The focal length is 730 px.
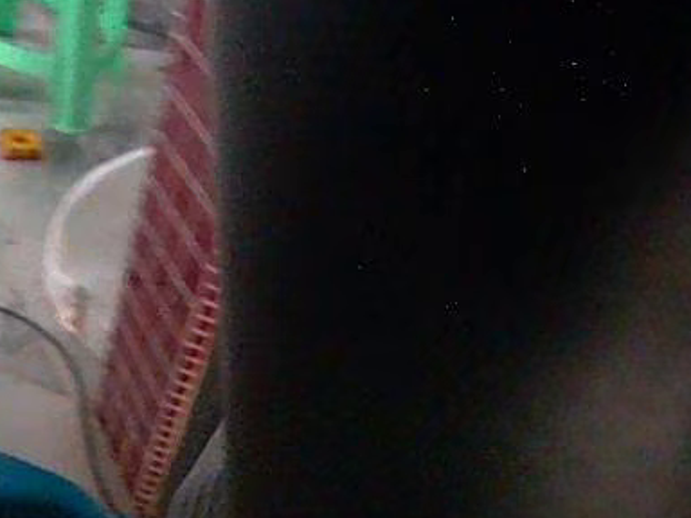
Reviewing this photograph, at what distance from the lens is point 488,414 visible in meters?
0.061

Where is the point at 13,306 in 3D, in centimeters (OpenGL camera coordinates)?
(-45.3, -6.5, -97.5)

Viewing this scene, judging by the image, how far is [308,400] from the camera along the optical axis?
6.0 centimetres

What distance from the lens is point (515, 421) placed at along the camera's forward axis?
2.44 inches

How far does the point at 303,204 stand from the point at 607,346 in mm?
27

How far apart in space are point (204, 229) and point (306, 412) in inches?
22.18

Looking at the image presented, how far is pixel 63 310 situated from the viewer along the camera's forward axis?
3.112ft

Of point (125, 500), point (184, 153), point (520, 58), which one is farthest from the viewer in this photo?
point (125, 500)

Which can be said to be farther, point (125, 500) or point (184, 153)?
point (125, 500)

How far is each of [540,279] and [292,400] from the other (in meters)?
0.022

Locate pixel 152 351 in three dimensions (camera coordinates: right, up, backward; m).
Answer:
(-0.195, -0.094, -0.728)

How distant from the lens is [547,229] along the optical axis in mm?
56

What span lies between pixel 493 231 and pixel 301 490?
28 millimetres

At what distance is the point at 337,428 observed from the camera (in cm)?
6.1

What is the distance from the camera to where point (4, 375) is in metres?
0.888

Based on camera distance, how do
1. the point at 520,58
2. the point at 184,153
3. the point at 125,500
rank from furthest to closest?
1. the point at 125,500
2. the point at 184,153
3. the point at 520,58

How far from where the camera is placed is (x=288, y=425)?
0.201 feet

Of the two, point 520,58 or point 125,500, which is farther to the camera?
point 125,500

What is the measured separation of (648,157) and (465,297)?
0.016m

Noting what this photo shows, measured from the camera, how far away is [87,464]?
0.840 m

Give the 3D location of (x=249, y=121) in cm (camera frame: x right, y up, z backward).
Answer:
(-0.7, 1.0, -5.4)

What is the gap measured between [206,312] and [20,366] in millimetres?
413

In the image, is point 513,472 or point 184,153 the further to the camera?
point 184,153
